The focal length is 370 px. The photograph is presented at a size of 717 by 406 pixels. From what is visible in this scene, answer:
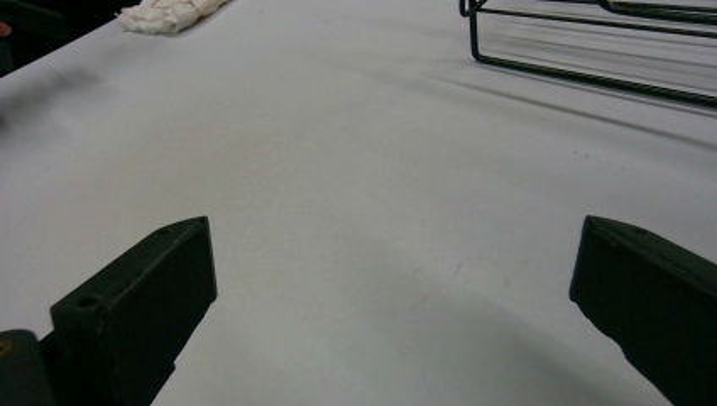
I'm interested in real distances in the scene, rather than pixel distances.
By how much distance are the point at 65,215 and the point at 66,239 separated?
0.084 feet

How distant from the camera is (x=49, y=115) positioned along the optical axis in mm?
356

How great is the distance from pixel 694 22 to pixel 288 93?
0.802 ft

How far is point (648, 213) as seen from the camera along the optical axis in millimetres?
141

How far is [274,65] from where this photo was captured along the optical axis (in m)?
0.303

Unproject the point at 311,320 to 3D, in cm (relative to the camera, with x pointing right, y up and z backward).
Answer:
(-1.8, -4.8, -14.8)

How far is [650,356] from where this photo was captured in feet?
0.229

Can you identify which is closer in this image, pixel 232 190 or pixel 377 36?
pixel 232 190

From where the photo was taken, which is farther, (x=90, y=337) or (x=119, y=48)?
(x=119, y=48)

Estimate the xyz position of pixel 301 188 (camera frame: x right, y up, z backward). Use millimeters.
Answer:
(-30, 8, -199)

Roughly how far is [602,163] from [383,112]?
118 millimetres

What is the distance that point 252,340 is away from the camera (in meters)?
0.149

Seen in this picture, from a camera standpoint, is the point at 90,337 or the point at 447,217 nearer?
the point at 90,337

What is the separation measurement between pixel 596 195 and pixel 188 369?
0.182 metres

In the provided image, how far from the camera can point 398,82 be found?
9.48 inches

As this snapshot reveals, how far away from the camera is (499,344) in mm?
125

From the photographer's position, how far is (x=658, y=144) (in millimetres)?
160
